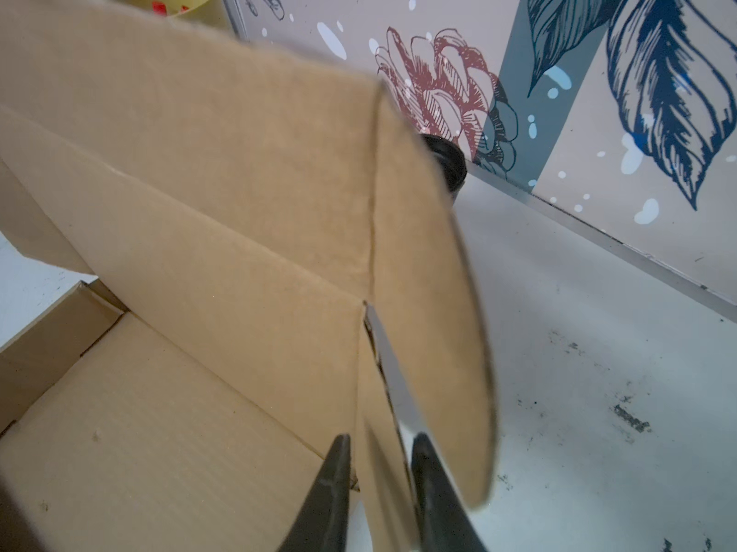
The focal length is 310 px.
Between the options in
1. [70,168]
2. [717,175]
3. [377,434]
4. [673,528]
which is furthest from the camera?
[717,175]

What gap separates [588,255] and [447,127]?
0.236m

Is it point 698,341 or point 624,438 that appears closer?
point 624,438

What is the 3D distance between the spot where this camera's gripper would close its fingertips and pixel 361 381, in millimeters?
19

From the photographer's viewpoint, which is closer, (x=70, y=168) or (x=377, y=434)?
(x=377, y=434)

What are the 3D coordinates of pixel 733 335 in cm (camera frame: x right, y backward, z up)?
(32.9, -26.6, -5.0)

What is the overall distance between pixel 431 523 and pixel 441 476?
0.012 meters

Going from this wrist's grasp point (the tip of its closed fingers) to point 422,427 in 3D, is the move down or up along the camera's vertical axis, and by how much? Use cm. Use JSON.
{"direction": "down", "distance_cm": 6.4}

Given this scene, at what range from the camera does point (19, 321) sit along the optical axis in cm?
32.2

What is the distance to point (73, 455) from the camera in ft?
0.833

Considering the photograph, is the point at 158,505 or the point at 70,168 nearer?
the point at 70,168

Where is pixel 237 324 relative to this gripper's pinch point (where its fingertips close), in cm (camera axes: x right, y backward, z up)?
(-6.7, -6.2, 2.7)

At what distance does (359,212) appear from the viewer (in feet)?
0.204

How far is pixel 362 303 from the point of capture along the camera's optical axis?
0.277ft

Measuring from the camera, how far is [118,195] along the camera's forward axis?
0.406 ft

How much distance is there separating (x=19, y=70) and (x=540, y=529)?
1.101ft

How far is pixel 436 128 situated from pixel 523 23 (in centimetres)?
15.5

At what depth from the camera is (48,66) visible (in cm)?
8.6

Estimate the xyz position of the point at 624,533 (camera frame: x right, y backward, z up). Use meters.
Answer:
(0.176, -0.207, -0.166)

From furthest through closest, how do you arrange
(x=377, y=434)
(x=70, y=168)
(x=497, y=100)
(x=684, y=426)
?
(x=497, y=100) → (x=684, y=426) → (x=70, y=168) → (x=377, y=434)

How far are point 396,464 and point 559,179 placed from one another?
38.0cm

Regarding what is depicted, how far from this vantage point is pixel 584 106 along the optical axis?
0.300 metres

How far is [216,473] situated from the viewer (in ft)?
0.787

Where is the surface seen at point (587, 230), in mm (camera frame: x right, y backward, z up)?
(258, -352, 50)

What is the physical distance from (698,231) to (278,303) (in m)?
0.402

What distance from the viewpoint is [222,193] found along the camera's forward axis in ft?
0.273

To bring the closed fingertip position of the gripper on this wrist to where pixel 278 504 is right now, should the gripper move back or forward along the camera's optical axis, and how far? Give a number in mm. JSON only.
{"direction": "forward", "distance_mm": 133}
